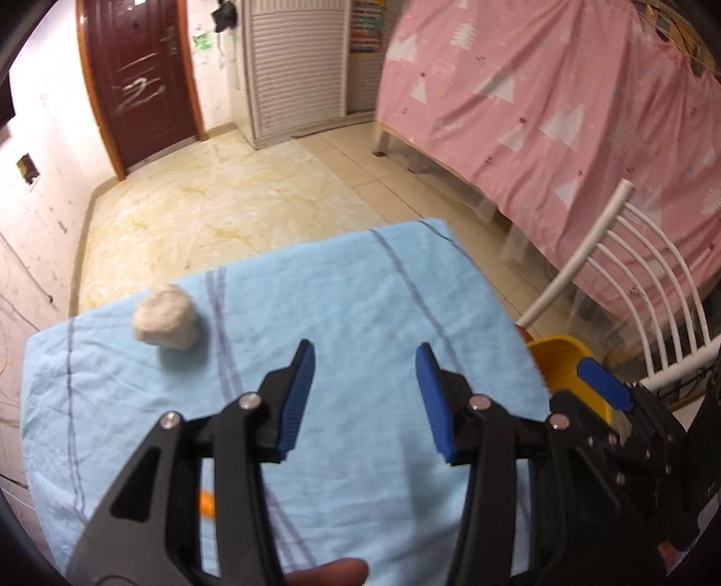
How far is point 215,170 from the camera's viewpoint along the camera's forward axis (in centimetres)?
160.9

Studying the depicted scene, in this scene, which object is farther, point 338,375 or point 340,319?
point 340,319

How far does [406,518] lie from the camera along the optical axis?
0.443 ft

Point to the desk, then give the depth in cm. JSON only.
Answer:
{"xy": [360, 288], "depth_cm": 23.8}

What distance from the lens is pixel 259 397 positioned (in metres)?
0.07

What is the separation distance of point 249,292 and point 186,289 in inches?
2.58

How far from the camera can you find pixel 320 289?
0.771ft

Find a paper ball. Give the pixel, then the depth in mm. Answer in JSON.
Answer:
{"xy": [165, 324], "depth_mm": 166}

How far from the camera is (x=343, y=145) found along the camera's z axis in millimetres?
1837

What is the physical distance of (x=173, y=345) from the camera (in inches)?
6.91

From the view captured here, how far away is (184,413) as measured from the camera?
0.16 m

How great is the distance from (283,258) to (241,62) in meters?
1.82

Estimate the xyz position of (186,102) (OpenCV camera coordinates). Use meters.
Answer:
(-1.459, -1.495, 1.546)

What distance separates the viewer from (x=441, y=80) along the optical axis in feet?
3.61

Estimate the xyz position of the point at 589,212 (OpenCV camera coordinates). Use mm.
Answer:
(942, -306, 854)

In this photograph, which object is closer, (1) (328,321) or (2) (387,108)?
(1) (328,321)

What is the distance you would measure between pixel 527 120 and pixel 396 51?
0.86m

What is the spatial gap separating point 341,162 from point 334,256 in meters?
1.65

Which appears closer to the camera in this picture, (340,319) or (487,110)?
(340,319)
